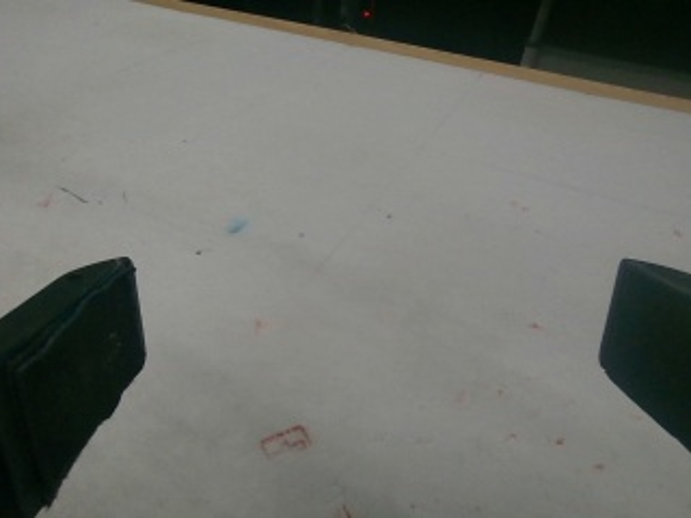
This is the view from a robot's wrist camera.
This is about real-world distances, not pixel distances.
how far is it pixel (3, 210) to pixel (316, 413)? ~18.1 centimetres
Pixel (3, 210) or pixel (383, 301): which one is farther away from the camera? pixel (3, 210)
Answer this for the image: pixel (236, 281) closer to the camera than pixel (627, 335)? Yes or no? no
